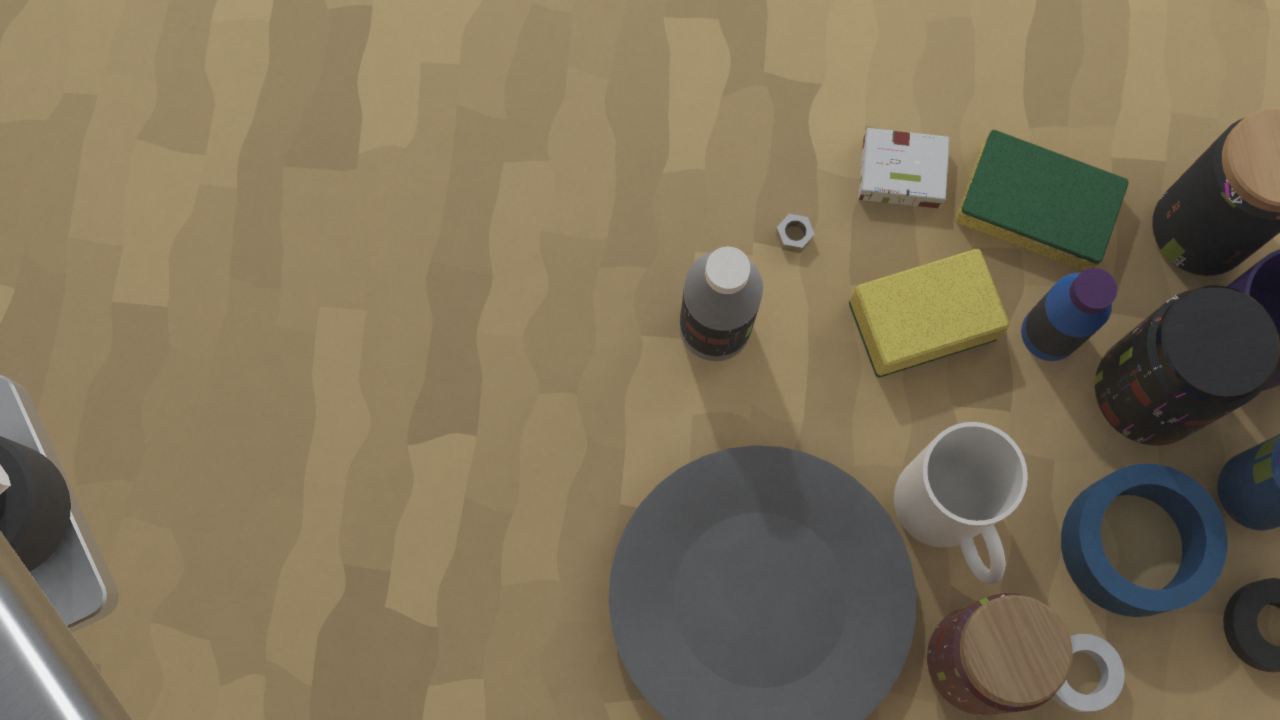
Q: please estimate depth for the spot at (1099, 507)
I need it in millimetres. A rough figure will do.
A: 1087
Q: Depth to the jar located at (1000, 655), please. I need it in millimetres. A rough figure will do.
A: 993
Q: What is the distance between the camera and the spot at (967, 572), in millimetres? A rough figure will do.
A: 1122
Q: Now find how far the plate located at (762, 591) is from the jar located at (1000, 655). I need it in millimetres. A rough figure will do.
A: 191
